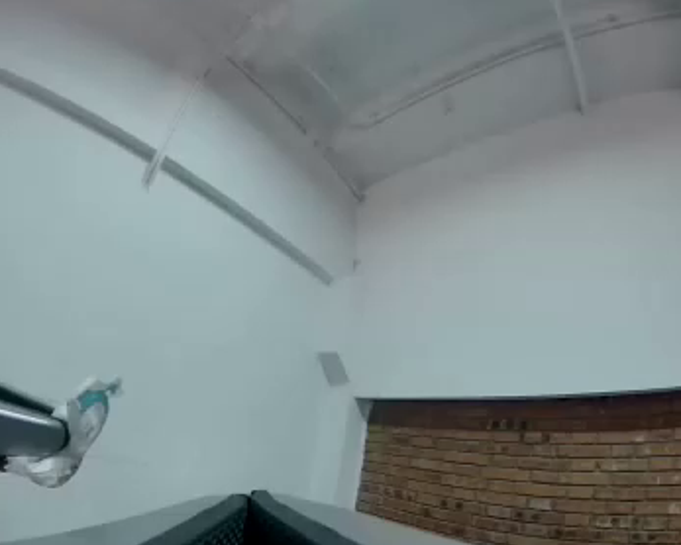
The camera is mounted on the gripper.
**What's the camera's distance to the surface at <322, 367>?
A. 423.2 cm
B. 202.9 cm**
B

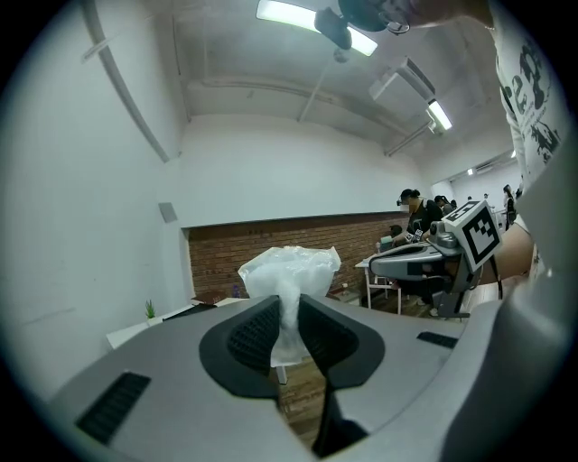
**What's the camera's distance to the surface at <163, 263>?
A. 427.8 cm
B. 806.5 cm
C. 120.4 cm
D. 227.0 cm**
C

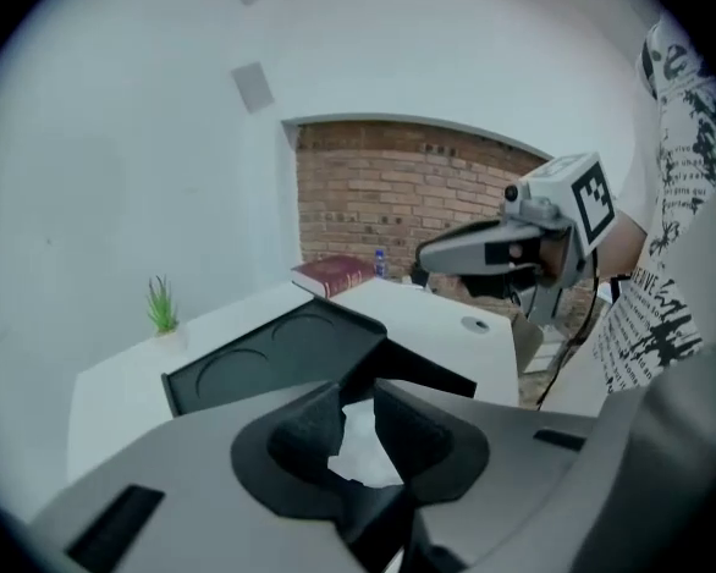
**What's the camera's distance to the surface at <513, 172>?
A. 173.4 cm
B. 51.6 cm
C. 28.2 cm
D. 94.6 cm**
D

